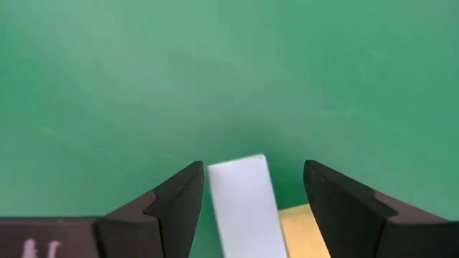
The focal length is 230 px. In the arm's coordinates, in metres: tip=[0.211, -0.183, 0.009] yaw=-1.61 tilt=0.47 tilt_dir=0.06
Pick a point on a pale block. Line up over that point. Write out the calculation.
Pale block: at (240, 201)
Where the gripper would land: (252, 169)
Offset right in the image: about -0.005 m
Offset up in the image: about -0.015 m
Image right, in the arm's axes = (cos(yaw), sin(yaw)) = (cos(-1.61), sin(-1.61)) = (-0.039, -0.999)
Image up, in the arm's axes = (-sin(yaw), cos(yaw)) = (0.999, -0.039)
Move = offset right * image right + offset up * image up = -0.005 * (-0.039, -0.999) + (-0.015) * (0.999, -0.039) = (-0.015, 0.006) m
New position = tip + move = (0.211, -0.183) + (-0.015, 0.006) = (0.196, -0.177) m
Distance to move = sqrt((-0.015)^2 + 0.006^2) = 0.016 m
Lined up before the move (within 0.02 m)? 0.016 < 0.02, so yes
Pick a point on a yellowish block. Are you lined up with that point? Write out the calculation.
Yellowish block: at (305, 229)
Where the gripper would land: (252, 169)
Offset right in the image: about 0.024 m
Offset up in the image: about -0.028 m
Image right, in the arm's axes = (cos(yaw), sin(yaw)) = (cos(-1.61), sin(-1.61)) = (-0.039, -0.999)
Image up, in the arm's axes = (-sin(yaw), cos(yaw)) = (0.999, -0.039)
Move = offset right * image right + offset up * image up = 0.024 * (-0.039, -0.999) + (-0.028) * (0.999, -0.039) = (-0.029, -0.023) m
New position = tip + move = (0.211, -0.183) + (-0.029, -0.023) = (0.182, -0.206) m
Distance to move = sqrt((-0.029)^2 + (-0.023)^2) = 0.037 m
Lined up (within 0.02 m)? 0.037 >= 0.02, so no
